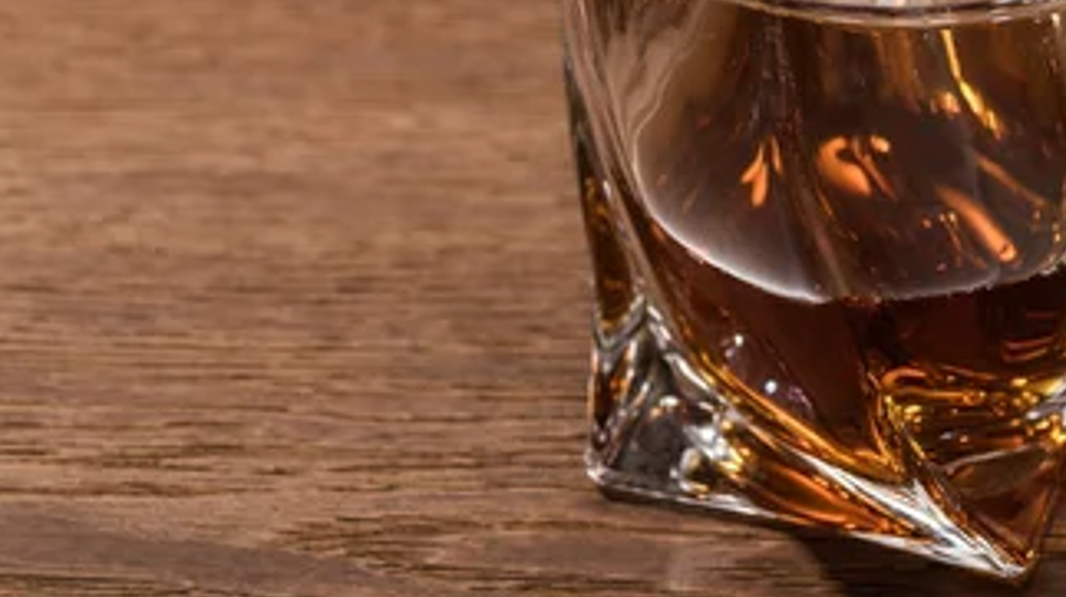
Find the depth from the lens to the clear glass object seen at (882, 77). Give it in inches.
19.8 inches

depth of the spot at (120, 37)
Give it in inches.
24.5 inches

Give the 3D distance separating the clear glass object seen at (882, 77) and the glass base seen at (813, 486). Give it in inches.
2.4 inches

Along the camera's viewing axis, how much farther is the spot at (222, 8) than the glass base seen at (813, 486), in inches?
4.0 inches

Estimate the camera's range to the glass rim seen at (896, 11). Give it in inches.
19.0 inches

